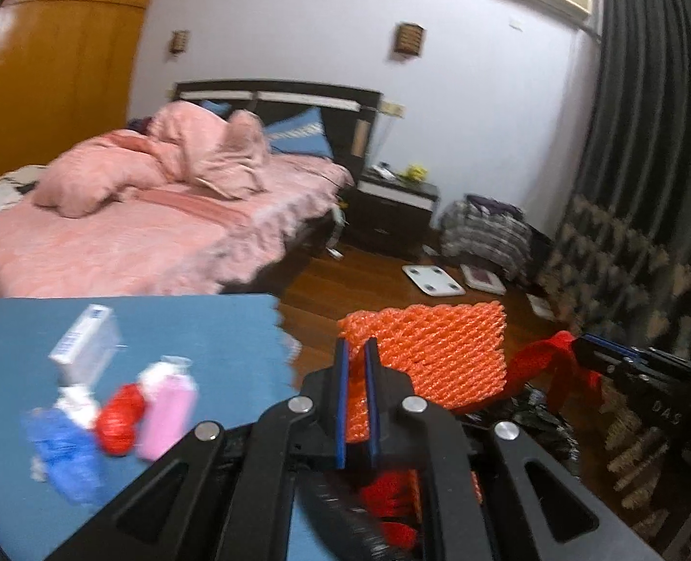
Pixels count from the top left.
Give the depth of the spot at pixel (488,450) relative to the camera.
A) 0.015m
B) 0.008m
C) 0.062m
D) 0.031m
C) 0.062m
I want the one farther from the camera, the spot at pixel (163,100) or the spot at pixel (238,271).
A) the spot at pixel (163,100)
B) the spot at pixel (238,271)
A) the spot at pixel (163,100)
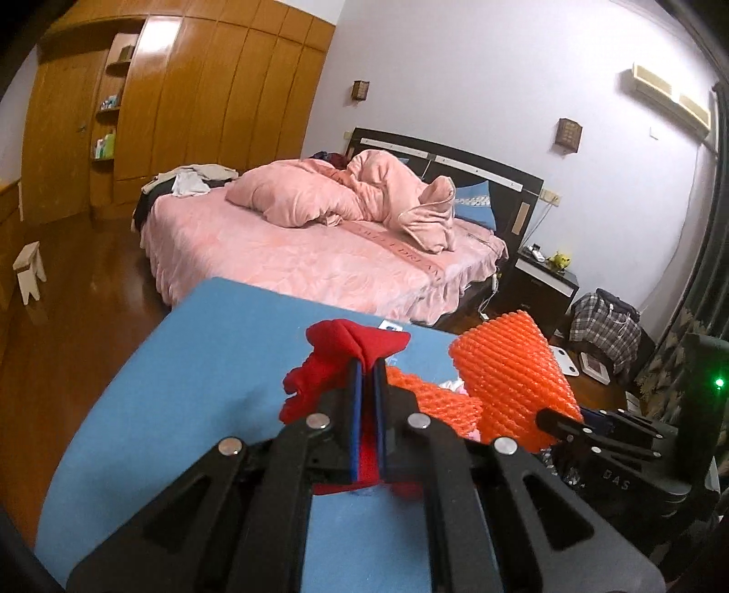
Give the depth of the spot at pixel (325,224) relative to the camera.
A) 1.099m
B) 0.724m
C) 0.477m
A) 1.099m
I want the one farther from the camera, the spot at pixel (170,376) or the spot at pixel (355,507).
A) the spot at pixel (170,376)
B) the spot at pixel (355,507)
A) the spot at pixel (170,376)
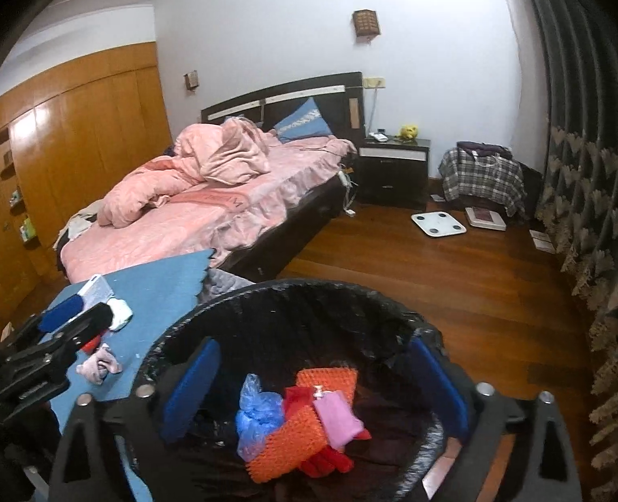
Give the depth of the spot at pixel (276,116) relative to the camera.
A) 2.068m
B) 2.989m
A) 2.068m
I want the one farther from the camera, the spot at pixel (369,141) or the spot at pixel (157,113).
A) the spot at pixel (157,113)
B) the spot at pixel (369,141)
A) the spot at pixel (157,113)
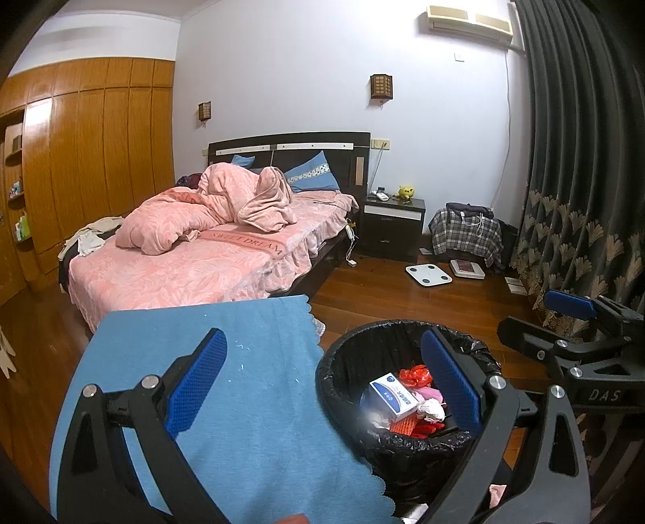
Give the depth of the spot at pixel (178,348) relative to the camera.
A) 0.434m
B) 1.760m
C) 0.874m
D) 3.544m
A) 0.434m
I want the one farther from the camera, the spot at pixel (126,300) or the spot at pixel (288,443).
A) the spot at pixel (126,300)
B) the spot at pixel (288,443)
A) the spot at pixel (126,300)
